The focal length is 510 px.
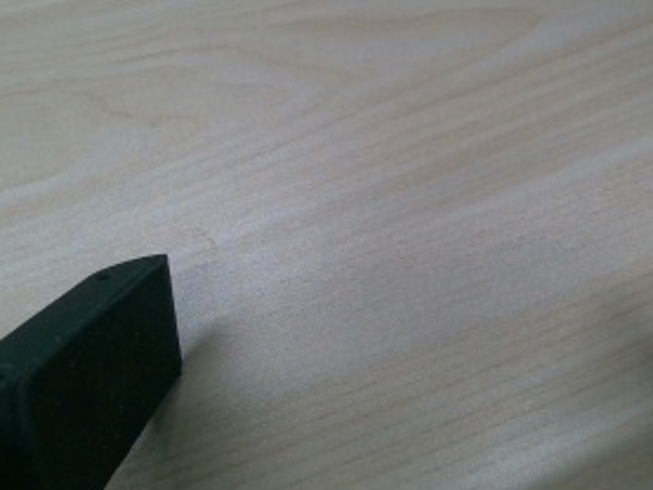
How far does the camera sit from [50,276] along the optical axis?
146mm

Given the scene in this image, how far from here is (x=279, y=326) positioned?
134mm

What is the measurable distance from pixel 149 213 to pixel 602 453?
0.440ft

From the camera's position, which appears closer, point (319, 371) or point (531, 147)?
point (319, 371)

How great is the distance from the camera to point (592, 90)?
0.160 meters

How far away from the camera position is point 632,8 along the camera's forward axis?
175mm

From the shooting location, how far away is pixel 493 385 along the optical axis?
0.399 ft

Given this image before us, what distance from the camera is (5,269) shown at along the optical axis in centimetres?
14.9

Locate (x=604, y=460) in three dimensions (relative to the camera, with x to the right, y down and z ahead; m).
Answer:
(0.064, 0.050, 0.112)

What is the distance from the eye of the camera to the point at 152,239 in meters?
0.149

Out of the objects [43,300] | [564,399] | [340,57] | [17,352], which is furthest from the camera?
[340,57]

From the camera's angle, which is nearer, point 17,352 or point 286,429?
point 17,352

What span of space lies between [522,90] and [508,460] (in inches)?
4.48

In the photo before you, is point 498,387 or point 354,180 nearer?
point 498,387

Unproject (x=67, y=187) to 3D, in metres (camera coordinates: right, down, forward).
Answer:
(-0.077, -0.017, 0.159)

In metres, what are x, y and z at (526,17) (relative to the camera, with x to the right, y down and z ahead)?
(0.073, -0.083, 0.177)

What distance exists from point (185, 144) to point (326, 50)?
0.059 metres

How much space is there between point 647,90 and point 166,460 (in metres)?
0.178

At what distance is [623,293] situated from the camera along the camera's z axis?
0.422ft

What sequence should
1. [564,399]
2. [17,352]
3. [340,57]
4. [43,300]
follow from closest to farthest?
[17,352]
[564,399]
[43,300]
[340,57]

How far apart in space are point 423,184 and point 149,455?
100 mm

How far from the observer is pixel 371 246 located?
141mm

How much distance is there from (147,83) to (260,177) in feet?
0.187
